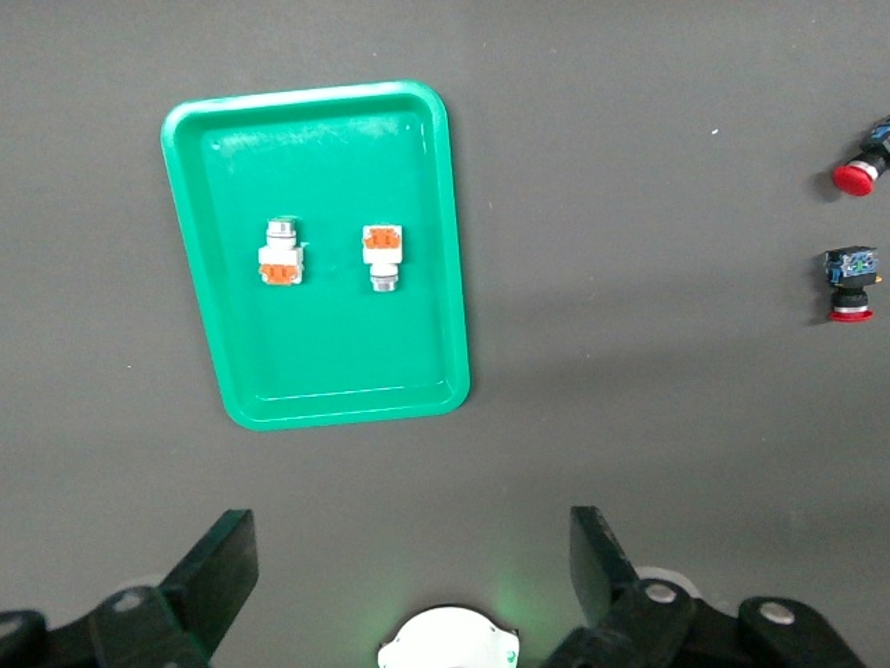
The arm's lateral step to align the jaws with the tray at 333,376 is 12 centimetres to the left.
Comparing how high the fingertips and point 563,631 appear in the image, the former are higher.
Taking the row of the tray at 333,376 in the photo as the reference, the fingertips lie below it.
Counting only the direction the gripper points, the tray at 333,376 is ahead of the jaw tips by 43 centimetres.
